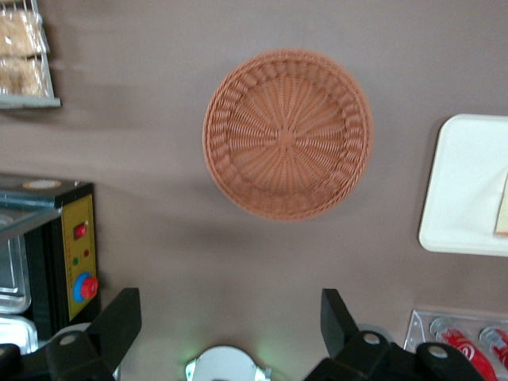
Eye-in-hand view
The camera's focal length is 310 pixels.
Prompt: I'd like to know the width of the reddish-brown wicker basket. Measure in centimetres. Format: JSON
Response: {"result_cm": 29.1}

